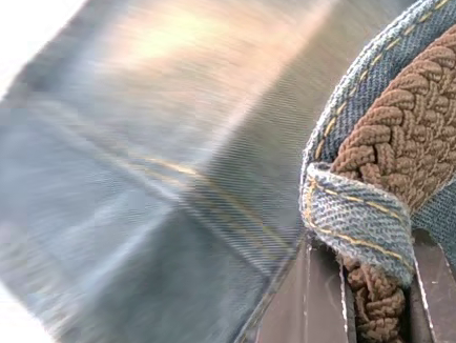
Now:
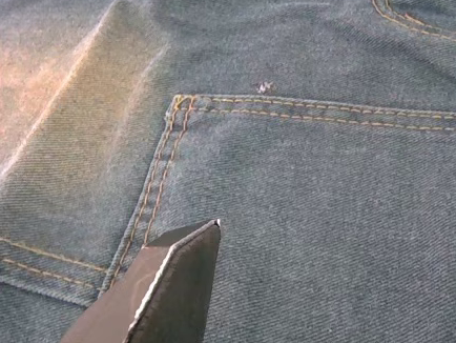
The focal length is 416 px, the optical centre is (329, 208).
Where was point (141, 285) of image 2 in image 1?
on the gripper
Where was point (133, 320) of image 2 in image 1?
on the gripper
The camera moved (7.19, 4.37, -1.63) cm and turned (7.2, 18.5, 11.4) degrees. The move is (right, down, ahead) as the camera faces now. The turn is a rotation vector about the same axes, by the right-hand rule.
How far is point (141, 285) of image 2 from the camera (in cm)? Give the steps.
In image 1: it moves with the camera, so can't triangulate
Depth ~ 7.0 cm
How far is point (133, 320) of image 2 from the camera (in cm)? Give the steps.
In image 1: it moves with the camera, so can't triangulate
Depth ~ 6.3 cm
